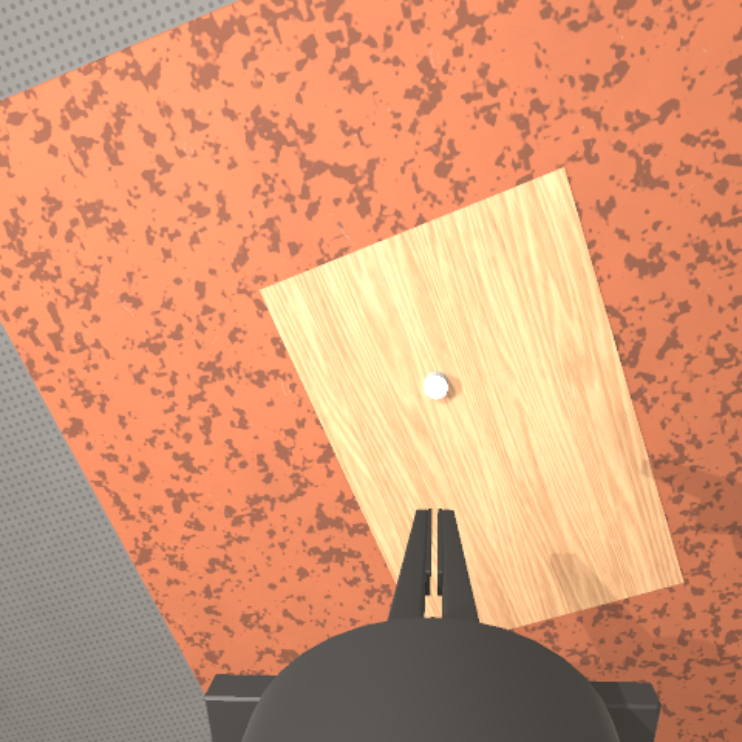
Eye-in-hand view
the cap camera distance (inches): 12.7
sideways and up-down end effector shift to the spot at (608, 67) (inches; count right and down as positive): 4.1, -8.1
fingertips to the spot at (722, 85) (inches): 12.2
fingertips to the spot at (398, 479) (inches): 7.2
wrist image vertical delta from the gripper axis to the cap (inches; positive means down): -0.2
